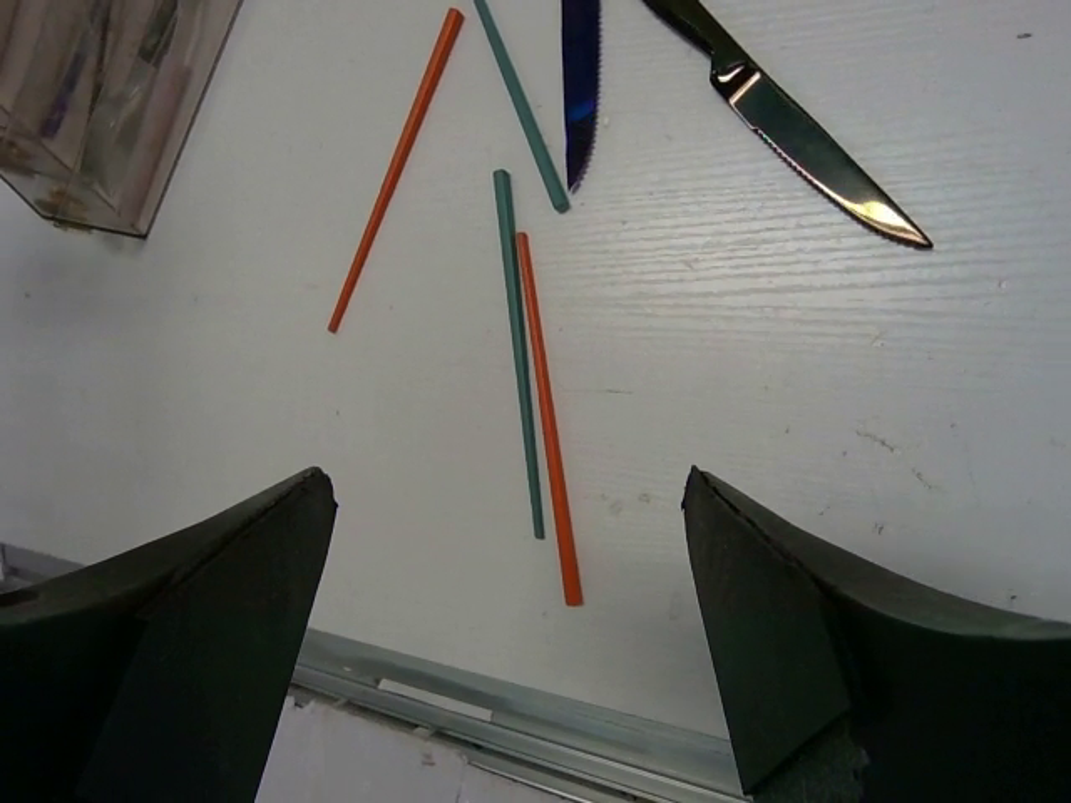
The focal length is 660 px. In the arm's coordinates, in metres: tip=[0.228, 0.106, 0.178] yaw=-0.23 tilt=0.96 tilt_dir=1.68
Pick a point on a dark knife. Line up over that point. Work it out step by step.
Dark knife: pixel (748, 91)
Spot straight below the gripper: (682, 448)
Error right in the picture ≈ 0.030 m
Error up in the picture ≈ 0.155 m
Picture right, in the arm's axes = (cos(yaw), sin(yaw)) = (cos(-0.23), sin(-0.23)) = (0.974, -0.228)
Picture up, in the arm's axes = (-sin(yaw), cos(yaw)) = (0.228, 0.974)
Move = error right * picture right + error up * picture up = 0.030 * (0.974, -0.228) + 0.155 * (0.228, 0.974) = (0.065, 0.144) m
Goal = tip + move = (0.228, 0.106) + (0.065, 0.144) = (0.293, 0.250) m
Distance to move = sqrt(0.065^2 + 0.144^2) = 0.158 m
Already lined up (within 0.02 m)? 0.158 >= 0.02, so no
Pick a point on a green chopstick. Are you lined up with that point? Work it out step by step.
Green chopstick: pixel (559, 199)
Spot straight below the gripper: (682, 448)
Error right in the picture ≈ -0.058 m
Error up in the picture ≈ 0.119 m
Picture right, in the arm's axes = (cos(yaw), sin(yaw)) = (cos(-0.23), sin(-0.23)) = (0.974, -0.228)
Picture up, in the arm's axes = (-sin(yaw), cos(yaw)) = (0.228, 0.974)
Move = error right * picture right + error up * picture up = -0.058 * (0.974, -0.228) + 0.119 * (0.228, 0.974) = (-0.029, 0.129) m
Goal = tip + move = (0.228, 0.106) + (-0.029, 0.129) = (0.199, 0.235) m
Distance to move = sqrt((-0.029)^2 + 0.129^2) = 0.132 m
Lined up (within 0.02 m)? 0.132 >= 0.02, so no
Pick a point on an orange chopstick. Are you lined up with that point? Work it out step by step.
Orange chopstick: pixel (452, 25)
Spot straight below the gripper: (682, 448)
Error right in the picture ≈ -0.118 m
Error up in the picture ≈ 0.219 m
Picture right, in the arm's axes = (cos(yaw), sin(yaw)) = (cos(-0.23), sin(-0.23)) = (0.974, -0.228)
Picture up, in the arm's axes = (-sin(yaw), cos(yaw)) = (0.228, 0.974)
Move = error right * picture right + error up * picture up = -0.118 * (0.974, -0.228) + 0.219 * (0.228, 0.974) = (-0.065, 0.240) m
Goal = tip + move = (0.228, 0.106) + (-0.065, 0.240) = (0.163, 0.346) m
Distance to move = sqrt((-0.065)^2 + 0.240^2) = 0.249 m
Lined up (within 0.02 m)? 0.249 >= 0.02, so no
